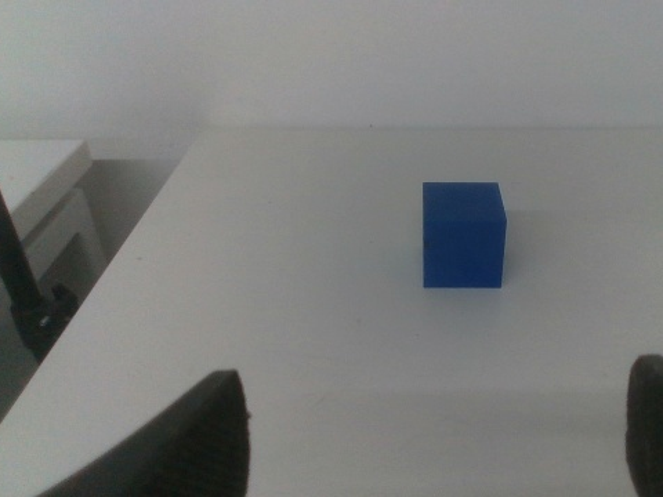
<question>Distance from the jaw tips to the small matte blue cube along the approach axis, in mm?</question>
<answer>258</answer>
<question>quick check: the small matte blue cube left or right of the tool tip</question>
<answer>right</answer>
